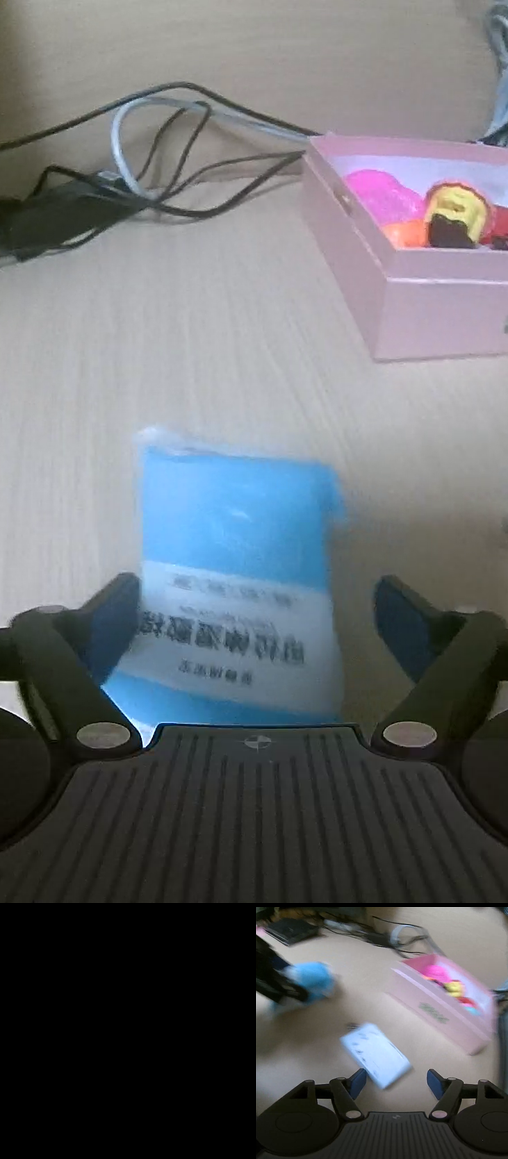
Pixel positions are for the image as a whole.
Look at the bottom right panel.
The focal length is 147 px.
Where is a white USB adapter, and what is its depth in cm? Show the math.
Pixel: (374, 1055)
Edge pixels: (360, 1066), (390, 1040)
Size in the image = √((390 - 360)² + (1066 - 1040)²) = 40 px
Actual size ≈ 5.3 cm
Depth = focal length × actual size / size in the image = 147 × 5.3 / 40 = 19.5 cm
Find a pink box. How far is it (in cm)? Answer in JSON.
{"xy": [434, 1014], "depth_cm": 23.8}
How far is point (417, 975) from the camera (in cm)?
21.6
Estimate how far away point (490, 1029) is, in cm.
19.7
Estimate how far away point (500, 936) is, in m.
0.26
